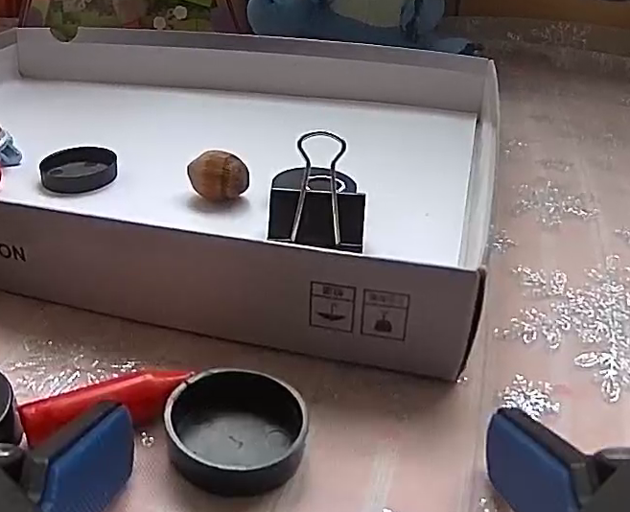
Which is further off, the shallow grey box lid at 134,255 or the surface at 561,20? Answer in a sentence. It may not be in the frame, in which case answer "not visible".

Of the shallow grey box lid at 134,255 and the surface at 561,20, the camera is farther from the surface at 561,20.

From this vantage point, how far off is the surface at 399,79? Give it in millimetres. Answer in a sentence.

The distance between the lens and the surface at 399,79 is 378mm.

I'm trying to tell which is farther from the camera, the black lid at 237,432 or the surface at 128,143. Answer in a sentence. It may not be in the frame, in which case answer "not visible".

Between the black lid at 237,432 and the surface at 128,143, the one lying at greater depth is the surface at 128,143.

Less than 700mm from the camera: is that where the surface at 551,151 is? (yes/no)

Yes.

